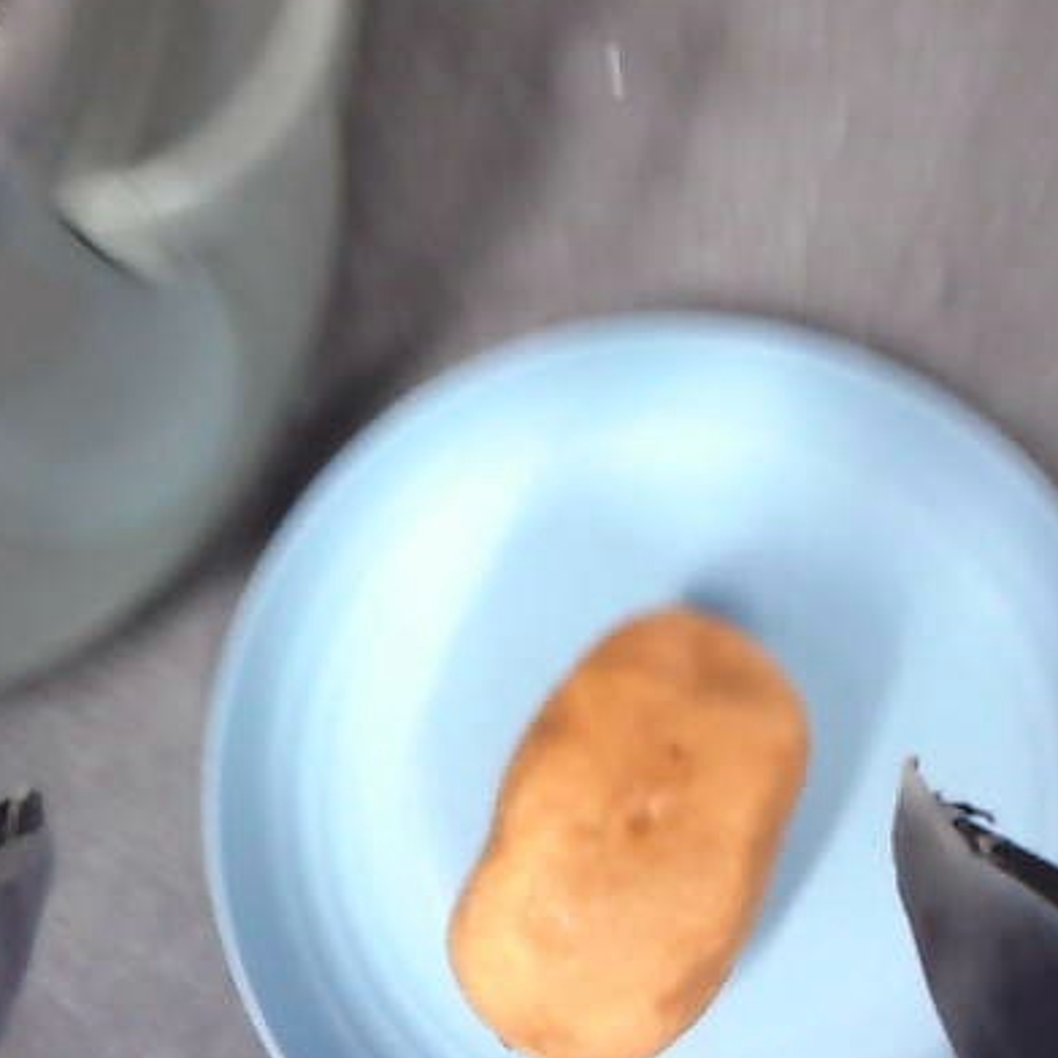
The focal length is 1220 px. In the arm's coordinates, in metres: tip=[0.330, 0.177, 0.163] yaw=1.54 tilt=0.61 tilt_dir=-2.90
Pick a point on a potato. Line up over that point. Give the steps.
Potato: at (637, 840)
Where the gripper would land: (572, 838)
Gap right in the picture ≈ 0.013 m
Gap up in the picture ≈ -0.001 m
Picture right, in the arm's axes = (cos(yaw), sin(yaw)) = (cos(1.54), sin(1.54)) = (0.031, 1.000)
Picture up, in the arm's axes = (-sin(yaw), cos(yaw)) = (-1.000, 0.031)
Move = gap right · picture right + gap up · picture up = 0.013 · (0.031, 1.000) + (-0.001) · (-1.000, 0.031) = (0.001, 0.013) m
Goal = tip + move = (0.330, 0.177) + (0.001, 0.013) = (0.331, 0.190) m
Distance to move = √(0.001² + 0.013²) = 0.013 m
Lined up before moving (within 0.02 m)? 0.013 < 0.02, so yes
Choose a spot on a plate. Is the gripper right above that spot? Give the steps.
Plate: at (409, 623)
Where the gripper would land: (572, 838)
Gap right in the picture ≈ -0.043 m
Gap up in the picture ≈ 0.050 m
Picture right, in the arm's axes = (cos(yaw), sin(yaw)) = (cos(1.54), sin(1.54)) = (0.031, 1.000)
Picture up, in the arm's axes = (-sin(yaw), cos(yaw)) = (-1.000, 0.031)
Move = gap right · picture right + gap up · picture up = -0.043 · (0.031, 1.000) + 0.050 · (-1.000, 0.031) = (-0.051, -0.041) m
Goal = tip + move = (0.330, 0.177) + (-0.051, -0.041) = (0.279, 0.136) m
Distance to move = √((-0.051)² + (-0.041)²) = 0.065 m
Lined up (within 0.02 m)? 0.065 ≥ 0.02, so no
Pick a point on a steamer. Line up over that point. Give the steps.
Steamer: at (139, 350)
Where the gripper would land: (572, 838)
Gap right in the picture ≈ -0.076 m
Gap up in the picture ≈ 0.087 m
Picture right, in the arm's axes = (cos(yaw), sin(yaw)) = (cos(1.54), sin(1.54)) = (0.031, 1.000)
Picture up, in the arm's axes = (-sin(yaw), cos(yaw)) = (-1.000, 0.031)
Move = gap right · picture right + gap up · picture up = -0.076 · (0.031, 1.000) + 0.087 · (-1.000, 0.031) = (-0.089, -0.073) m
Goal = tip + move = (0.330, 0.177) + (-0.089, -0.073) = (0.241, 0.104) m
Distance to move = √((-0.089)² + (-0.073)²) = 0.115 m
Lined up before moving (within 0.02 m)? 0.115 ≥ 0.02, so no
